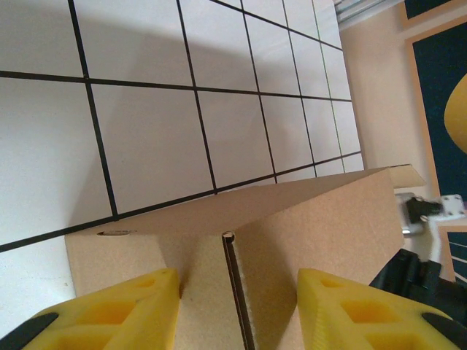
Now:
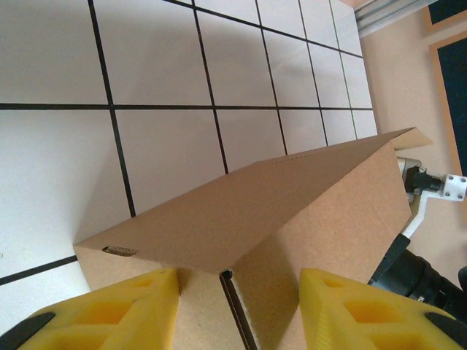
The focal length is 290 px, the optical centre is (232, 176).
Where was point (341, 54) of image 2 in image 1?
[321, 45]
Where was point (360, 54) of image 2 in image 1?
[340, 46]
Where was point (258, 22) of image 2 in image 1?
[240, 7]
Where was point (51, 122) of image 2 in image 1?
[21, 92]
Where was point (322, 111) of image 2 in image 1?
[302, 100]
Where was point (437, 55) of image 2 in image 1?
[412, 49]
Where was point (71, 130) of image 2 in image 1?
[43, 101]
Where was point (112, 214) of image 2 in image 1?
[88, 192]
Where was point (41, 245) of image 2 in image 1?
[10, 221]
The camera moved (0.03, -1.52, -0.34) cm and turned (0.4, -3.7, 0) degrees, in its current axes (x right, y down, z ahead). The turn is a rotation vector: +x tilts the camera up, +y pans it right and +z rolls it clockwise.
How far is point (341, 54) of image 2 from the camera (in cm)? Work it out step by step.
In image 1: (321, 45)
Lens distortion: small
With the camera's turn undone = (321, 45) rotated by (-0.4, 3.7, 0) degrees = (342, 45)
Disparity in y = 45 − 54 = -9 px, too small to triangulate
Depth ≈ 48.4 cm
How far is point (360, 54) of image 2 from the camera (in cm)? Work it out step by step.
In image 1: (340, 46)
Lens distortion: small
With the camera's turn undone = (340, 46) rotated by (-0.4, 3.7, 0) degrees = (361, 45)
Disparity in y = 45 − 54 = -9 px, too small to triangulate
Depth ≈ 54.1 cm
